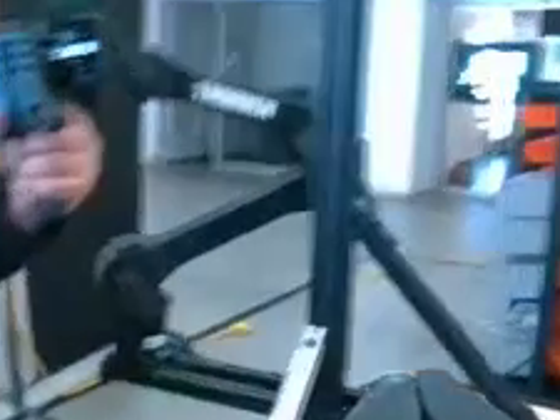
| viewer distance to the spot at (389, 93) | 497 centimetres |
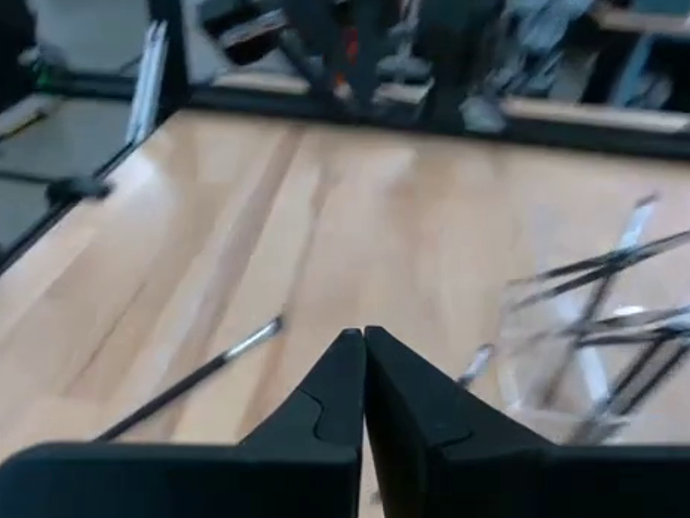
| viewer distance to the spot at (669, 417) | 31 centimetres |
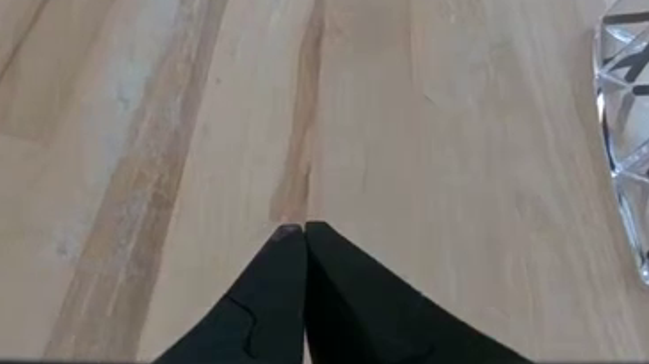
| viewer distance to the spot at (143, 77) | 22 centimetres |
